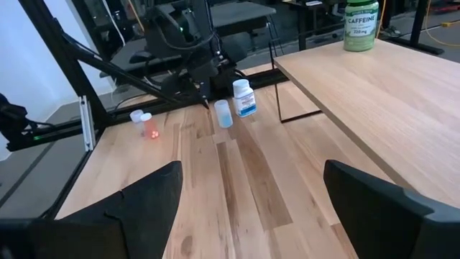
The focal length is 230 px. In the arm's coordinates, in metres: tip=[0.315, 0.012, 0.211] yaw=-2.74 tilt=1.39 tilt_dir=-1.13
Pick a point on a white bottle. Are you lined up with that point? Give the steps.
White bottle: pixel (243, 93)
Spot straight below the gripper: below the picture
Error right in the picture: about -0.020 m
Error up in the picture: about 0.424 m
Picture right, in the arm's axes = (cos(yaw), sin(yaw)) = (cos(-2.74), sin(-2.74)) = (-0.920, -0.391)
Picture up, in the arm's axes = (-sin(yaw), cos(yaw)) = (0.391, -0.920)
Move = error right * picture right + error up * picture up = -0.020 * (-0.920, -0.391) + 0.424 * (0.391, -0.920) = (0.184, -0.382) m
Target = tip + move = (0.315, 0.012) + (0.184, -0.382) = (0.499, -0.370) m
Length of the move = sqrt(0.184^2 + (-0.382)^2) = 0.424 m
Lined up (within 0.02 m)? 0.424 >= 0.02, so no
